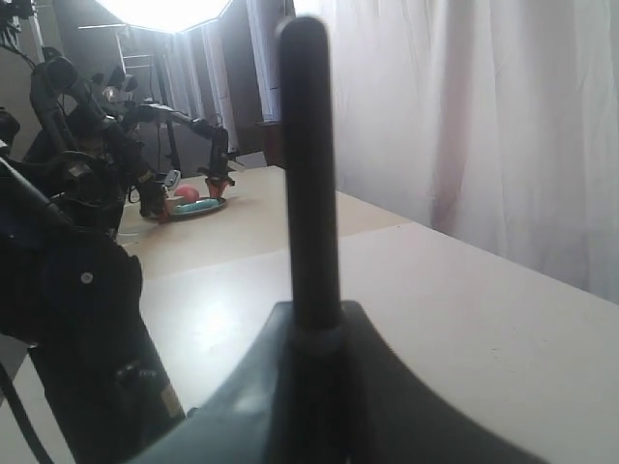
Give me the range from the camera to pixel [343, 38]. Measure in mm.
Somewhere near 1589 millimeters.
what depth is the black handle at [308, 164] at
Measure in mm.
About 86 millimeters from the camera.
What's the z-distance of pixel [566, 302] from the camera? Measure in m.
Approximately 0.650 meters.
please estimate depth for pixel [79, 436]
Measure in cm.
Roughly 24.4 centimeters.
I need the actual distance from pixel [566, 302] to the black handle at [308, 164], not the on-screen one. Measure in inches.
Roughly 26.6 inches in a straight line.
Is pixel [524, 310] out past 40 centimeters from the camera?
Yes.
